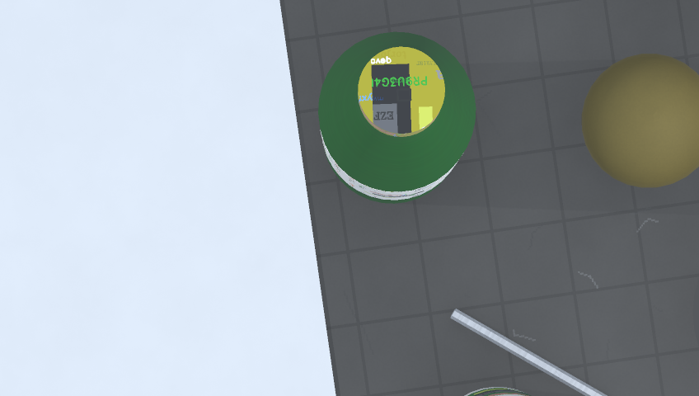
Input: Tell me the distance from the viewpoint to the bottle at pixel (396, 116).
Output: 88.6 centimetres
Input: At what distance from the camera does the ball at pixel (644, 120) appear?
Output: 106.1 centimetres
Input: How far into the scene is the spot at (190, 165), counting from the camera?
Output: 198.3 centimetres
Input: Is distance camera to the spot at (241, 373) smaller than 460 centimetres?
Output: yes
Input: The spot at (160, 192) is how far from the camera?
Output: 198.2 centimetres
